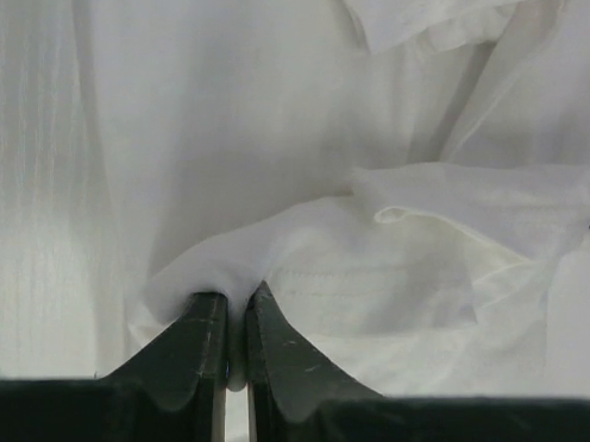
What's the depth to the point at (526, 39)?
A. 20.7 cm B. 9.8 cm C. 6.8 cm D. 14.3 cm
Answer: A.
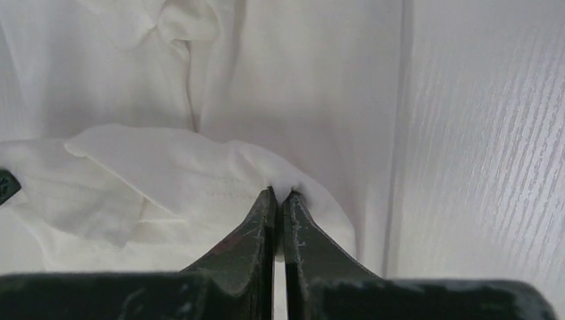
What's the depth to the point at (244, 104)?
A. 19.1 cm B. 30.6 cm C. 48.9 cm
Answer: A.
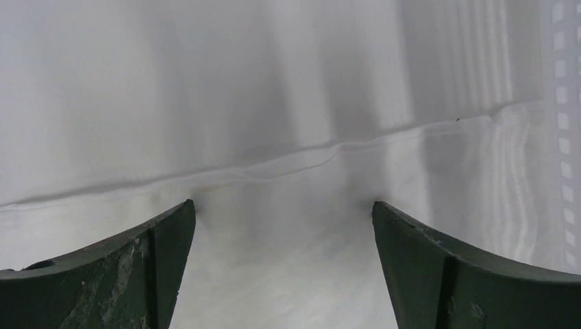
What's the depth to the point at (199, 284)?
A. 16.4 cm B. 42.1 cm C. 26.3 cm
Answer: A.
